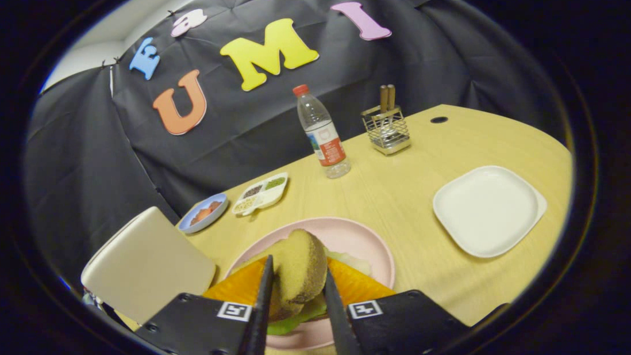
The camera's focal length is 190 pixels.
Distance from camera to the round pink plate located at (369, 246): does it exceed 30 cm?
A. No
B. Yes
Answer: A.
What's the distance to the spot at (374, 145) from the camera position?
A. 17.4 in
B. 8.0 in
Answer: A.
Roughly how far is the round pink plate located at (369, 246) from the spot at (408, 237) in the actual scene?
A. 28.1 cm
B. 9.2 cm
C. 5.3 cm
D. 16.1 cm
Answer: C.
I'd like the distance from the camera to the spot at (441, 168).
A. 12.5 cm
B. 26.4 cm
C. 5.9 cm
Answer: B.
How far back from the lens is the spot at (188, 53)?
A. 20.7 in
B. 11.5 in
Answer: A.
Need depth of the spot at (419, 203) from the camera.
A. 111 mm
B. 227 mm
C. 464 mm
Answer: B.
